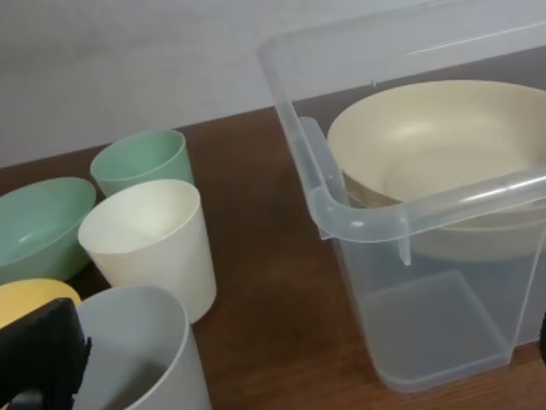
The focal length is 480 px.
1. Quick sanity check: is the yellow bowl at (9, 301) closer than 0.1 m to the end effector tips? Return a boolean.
false
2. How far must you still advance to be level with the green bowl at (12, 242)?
That'd be 0.283 m.
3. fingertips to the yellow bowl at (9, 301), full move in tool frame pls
Go 0.204 m to the left, 0.155 m down and 0.168 m forward.
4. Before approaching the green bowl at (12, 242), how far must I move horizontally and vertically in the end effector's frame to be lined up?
The sideways and vertical offset from the gripper's axis to the green bowl at (12, 242) is 0.279 m to the left and 0.193 m down.
